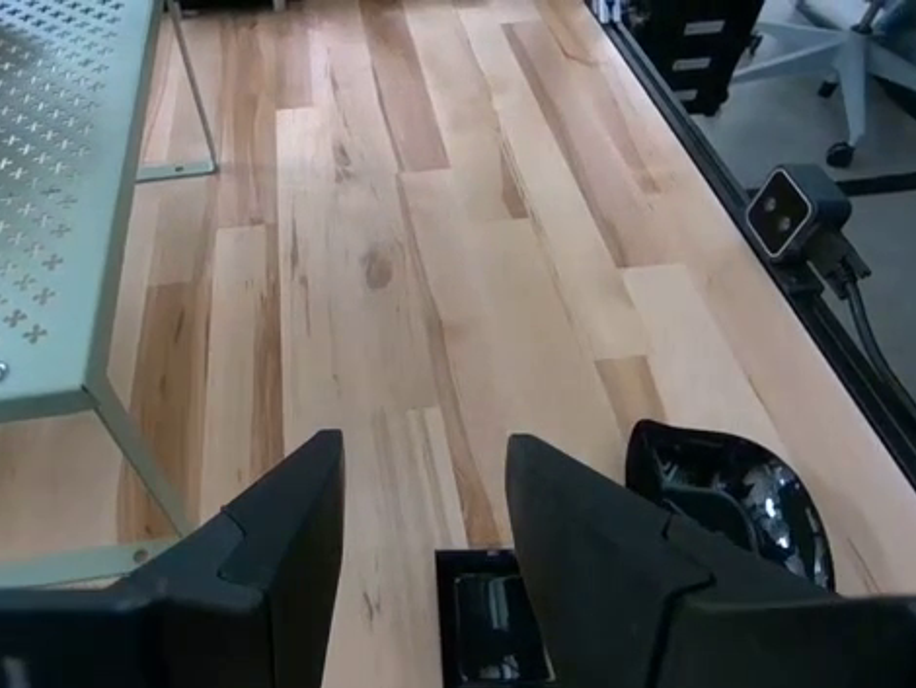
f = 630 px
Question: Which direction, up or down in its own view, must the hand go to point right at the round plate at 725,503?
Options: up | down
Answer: down

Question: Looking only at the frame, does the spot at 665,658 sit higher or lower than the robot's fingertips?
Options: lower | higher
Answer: lower

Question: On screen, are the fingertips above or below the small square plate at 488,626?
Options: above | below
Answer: above

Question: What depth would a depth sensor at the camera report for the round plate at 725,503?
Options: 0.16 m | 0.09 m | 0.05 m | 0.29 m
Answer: 0.29 m

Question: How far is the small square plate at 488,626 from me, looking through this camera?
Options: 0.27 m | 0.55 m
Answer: 0.27 m

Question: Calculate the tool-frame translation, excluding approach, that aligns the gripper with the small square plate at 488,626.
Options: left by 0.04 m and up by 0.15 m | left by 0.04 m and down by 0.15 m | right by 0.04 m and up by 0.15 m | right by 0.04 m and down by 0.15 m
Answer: right by 0.04 m and down by 0.15 m

